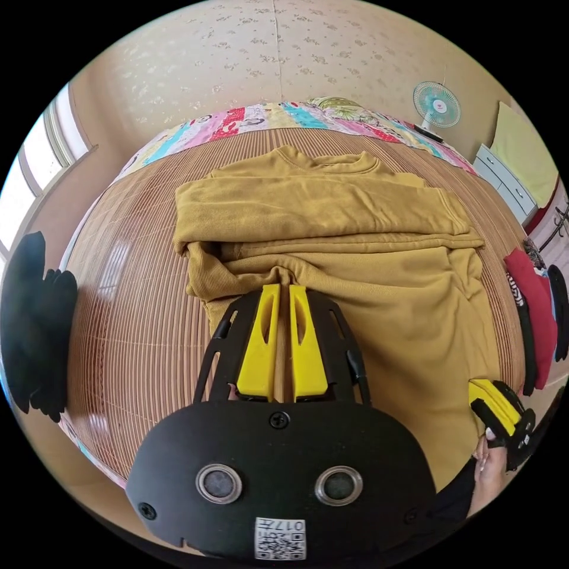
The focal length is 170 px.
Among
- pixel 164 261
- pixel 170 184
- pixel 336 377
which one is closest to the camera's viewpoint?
pixel 336 377

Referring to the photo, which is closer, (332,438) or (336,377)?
(332,438)

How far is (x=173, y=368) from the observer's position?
147mm

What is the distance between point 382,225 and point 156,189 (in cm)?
48.2

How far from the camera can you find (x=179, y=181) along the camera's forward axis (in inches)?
11.38

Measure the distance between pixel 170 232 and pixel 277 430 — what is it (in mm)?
294

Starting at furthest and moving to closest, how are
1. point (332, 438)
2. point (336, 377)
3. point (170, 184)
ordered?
point (170, 184) > point (336, 377) > point (332, 438)

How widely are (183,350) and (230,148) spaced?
500 mm

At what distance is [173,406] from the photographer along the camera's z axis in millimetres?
129

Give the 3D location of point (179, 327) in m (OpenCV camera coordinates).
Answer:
(-0.123, 0.042, 0.165)

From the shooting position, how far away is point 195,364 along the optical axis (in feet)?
0.49

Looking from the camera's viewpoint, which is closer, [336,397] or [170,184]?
[336,397]

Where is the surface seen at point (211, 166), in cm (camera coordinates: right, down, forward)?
(-17.9, -29.4, 30.6)

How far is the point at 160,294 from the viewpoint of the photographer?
182 mm

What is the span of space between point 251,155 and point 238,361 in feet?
1.43

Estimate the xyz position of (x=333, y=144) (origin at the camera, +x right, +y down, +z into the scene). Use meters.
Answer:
(0.129, -0.410, 0.351)

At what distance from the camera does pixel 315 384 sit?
0.06 meters

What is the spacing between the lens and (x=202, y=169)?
0.30 metres

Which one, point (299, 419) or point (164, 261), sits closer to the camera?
point (299, 419)

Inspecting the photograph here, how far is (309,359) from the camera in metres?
0.07

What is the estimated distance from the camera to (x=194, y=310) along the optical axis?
173 millimetres

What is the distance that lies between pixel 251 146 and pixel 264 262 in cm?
42.0
